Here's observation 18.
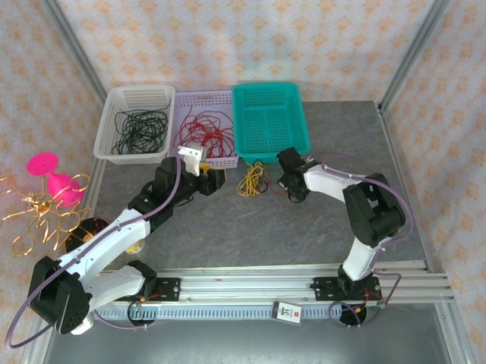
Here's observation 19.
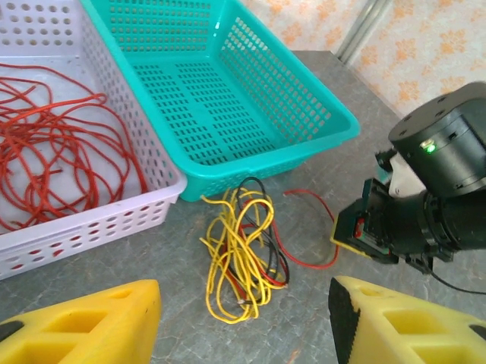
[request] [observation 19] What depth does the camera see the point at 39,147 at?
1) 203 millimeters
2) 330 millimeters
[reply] 2) 330 millimeters
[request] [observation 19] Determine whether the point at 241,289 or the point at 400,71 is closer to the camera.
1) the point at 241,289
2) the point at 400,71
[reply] 1) the point at 241,289
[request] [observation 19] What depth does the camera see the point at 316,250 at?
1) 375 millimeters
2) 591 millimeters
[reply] 1) 375 millimeters
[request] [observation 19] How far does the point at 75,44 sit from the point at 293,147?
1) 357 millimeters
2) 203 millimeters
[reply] 1) 357 millimeters
